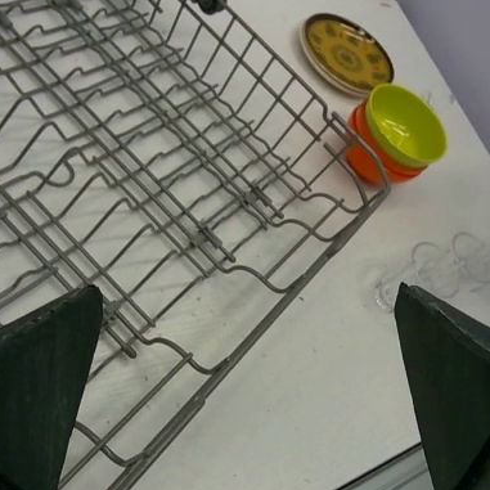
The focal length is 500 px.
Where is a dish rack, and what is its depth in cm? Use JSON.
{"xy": [73, 124], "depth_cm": 46.0}
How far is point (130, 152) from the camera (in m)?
0.469
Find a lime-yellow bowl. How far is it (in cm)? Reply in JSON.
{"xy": [405, 126], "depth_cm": 63.3}
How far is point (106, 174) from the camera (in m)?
0.452
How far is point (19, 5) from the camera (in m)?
0.491
